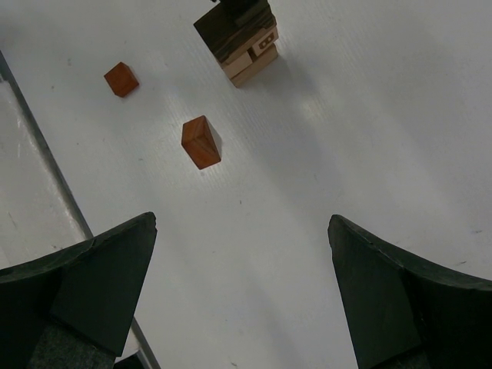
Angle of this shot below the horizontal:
78°
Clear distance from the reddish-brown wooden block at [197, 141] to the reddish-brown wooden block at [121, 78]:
8.2 centimetres
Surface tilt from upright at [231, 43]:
2°
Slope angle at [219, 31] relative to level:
2°
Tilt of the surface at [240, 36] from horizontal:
88°
